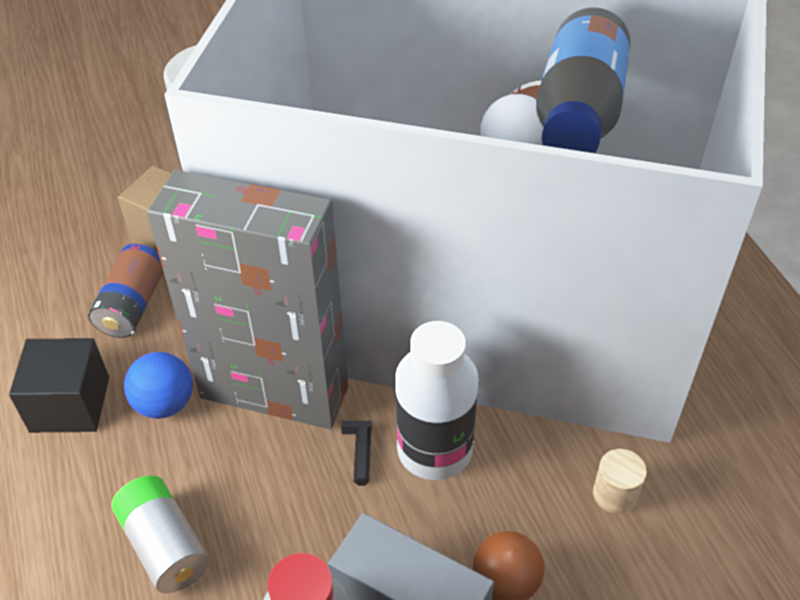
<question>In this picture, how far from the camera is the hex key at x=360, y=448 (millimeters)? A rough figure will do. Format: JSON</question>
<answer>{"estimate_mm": 617}</answer>
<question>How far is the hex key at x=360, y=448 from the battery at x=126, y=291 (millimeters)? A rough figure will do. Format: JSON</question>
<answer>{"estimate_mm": 199}</answer>
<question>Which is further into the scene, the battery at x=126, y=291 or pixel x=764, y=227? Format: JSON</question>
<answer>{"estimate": "pixel x=764, y=227"}</answer>
